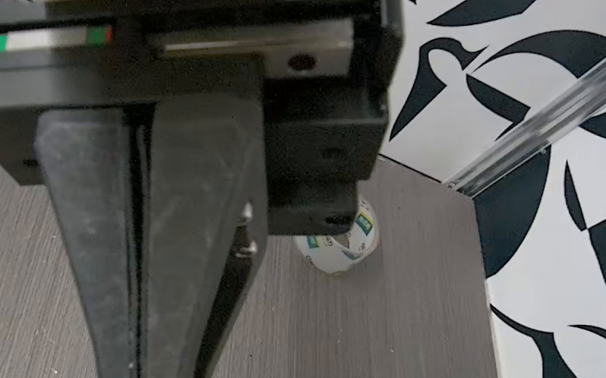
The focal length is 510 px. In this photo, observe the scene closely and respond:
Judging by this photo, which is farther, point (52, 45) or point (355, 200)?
point (355, 200)

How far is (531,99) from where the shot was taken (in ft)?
2.621

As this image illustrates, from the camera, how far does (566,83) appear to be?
0.783m

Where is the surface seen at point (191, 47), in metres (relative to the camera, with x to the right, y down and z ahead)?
(-0.025, -0.028, 0.111)

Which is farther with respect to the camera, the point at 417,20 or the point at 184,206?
the point at 417,20

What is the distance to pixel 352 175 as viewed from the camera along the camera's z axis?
144 mm

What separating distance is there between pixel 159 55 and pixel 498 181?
81.8cm

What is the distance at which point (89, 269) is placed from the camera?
9.4 centimetres

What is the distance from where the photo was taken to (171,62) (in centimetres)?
10.5

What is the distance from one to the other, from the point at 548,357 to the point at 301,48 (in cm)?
67.3

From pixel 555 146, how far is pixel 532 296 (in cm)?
19.9

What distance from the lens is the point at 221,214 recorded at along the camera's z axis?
98 mm

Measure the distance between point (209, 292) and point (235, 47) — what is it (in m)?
0.049

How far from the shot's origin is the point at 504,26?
0.721 m

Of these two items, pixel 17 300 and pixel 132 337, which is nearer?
pixel 132 337

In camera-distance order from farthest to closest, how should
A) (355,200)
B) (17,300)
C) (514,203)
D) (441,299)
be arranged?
(514,203) → (441,299) → (17,300) → (355,200)

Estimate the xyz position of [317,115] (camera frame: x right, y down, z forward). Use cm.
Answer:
(0.2, -1.5, 12.4)

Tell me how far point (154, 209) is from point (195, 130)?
1.6 centimetres

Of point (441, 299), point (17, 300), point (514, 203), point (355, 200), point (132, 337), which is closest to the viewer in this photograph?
point (132, 337)

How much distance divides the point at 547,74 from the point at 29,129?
76.5 centimetres

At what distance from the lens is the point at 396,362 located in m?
0.603

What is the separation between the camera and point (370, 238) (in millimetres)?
619

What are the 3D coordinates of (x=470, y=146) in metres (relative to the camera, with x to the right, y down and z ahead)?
(0.235, -0.052, 0.862)
